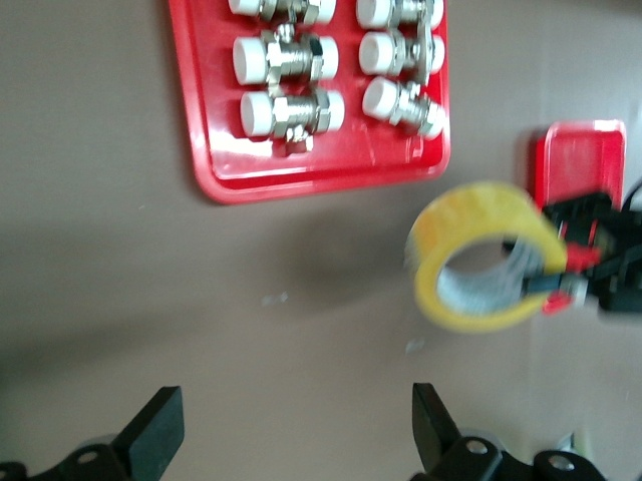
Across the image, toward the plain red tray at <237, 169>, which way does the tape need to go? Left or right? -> left
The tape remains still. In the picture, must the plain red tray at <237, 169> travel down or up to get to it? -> down
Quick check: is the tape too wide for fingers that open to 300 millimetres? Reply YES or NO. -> NO
